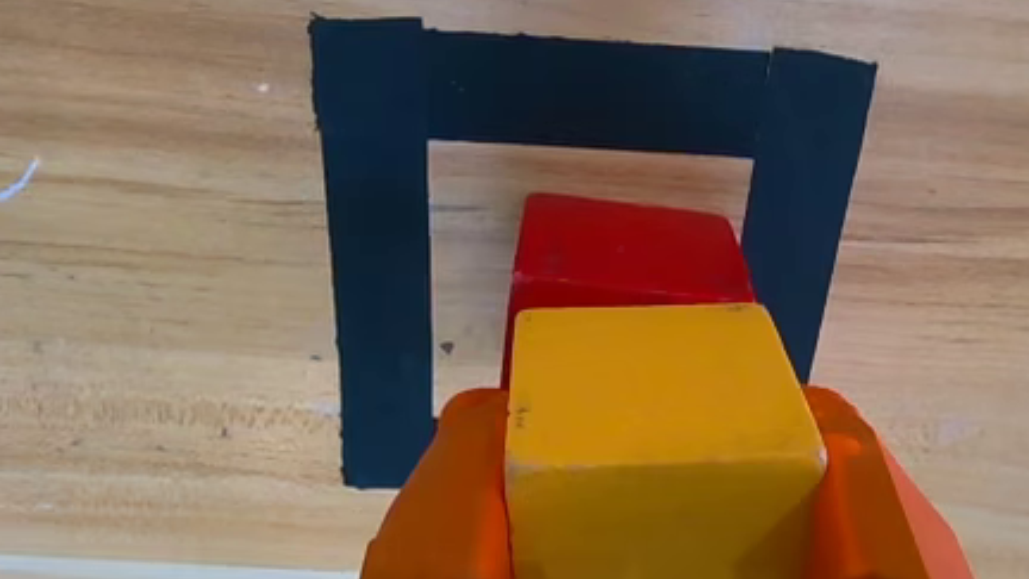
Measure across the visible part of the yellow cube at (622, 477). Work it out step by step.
Physical size ~ 3.9 cm
Opposite edges: (505, 480), (822, 473)
Size in pixels = sqrt((822 - 505)**2 + (480 - 473)**2) = 317 px
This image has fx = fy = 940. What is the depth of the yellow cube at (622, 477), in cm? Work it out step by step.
Distance = focal length * physical size / size in pixels = 940 * 3.9 / 317 = 11.6 cm
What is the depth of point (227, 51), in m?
0.167
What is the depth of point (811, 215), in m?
0.185
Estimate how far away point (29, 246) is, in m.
0.185
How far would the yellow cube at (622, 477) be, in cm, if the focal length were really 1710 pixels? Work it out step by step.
Distance = focal length * physical size / size in pixels = 1710 * 3.9 / 317 = 21.0 cm
